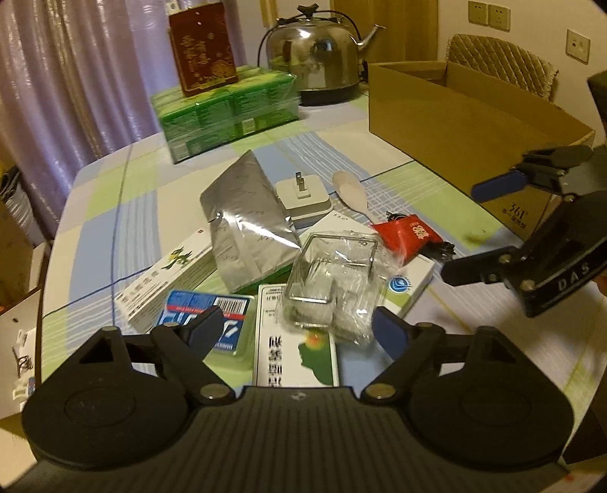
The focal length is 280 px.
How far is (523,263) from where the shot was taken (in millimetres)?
114

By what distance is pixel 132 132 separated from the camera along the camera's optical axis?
1190mm

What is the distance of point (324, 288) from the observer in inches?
8.42

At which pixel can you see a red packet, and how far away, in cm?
[408, 235], 23.4 cm

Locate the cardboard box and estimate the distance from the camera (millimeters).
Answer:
[469,124], 272 millimeters

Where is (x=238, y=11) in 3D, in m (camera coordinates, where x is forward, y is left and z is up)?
(1.025, 0.297, 1.134)

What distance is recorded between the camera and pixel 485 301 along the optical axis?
222mm

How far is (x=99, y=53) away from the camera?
33.77 inches

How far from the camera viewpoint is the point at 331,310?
0.199m

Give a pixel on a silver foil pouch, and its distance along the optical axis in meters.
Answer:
[242,219], 0.264 meters

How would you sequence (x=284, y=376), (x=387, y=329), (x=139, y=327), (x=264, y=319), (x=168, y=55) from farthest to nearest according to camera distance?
(x=168, y=55) → (x=139, y=327) → (x=264, y=319) → (x=284, y=376) → (x=387, y=329)

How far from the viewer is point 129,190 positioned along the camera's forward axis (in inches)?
16.54

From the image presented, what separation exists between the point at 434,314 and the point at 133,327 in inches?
11.18

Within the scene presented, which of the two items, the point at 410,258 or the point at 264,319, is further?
the point at 410,258

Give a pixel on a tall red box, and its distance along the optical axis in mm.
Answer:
[202,46], 395 mm

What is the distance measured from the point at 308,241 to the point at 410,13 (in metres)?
0.969

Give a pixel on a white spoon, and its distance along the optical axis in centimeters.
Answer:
(351, 190), 34.1 centimeters

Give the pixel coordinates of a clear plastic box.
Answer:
(333,280)

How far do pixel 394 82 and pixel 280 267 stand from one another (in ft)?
1.061

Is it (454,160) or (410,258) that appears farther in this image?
(454,160)

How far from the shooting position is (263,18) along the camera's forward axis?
0.859 m

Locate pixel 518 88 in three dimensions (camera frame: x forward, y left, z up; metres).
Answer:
(0.322, -0.375, 0.264)

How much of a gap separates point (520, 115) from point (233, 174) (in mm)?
485
